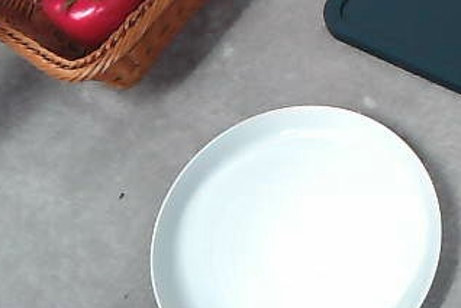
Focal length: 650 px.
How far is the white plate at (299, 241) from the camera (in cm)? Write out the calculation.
Real span ≈ 18.5 cm
Edge pixels: (151, 283), (439, 211)
Span in pixels = √((439 − 151)² + (283 − 211)²) = 297 px
Depth = focal length × real span / span in pixels = 650 × 18.5 / 297 = 40.5 cm
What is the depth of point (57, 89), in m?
0.535
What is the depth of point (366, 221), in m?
0.409
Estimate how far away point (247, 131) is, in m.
0.449
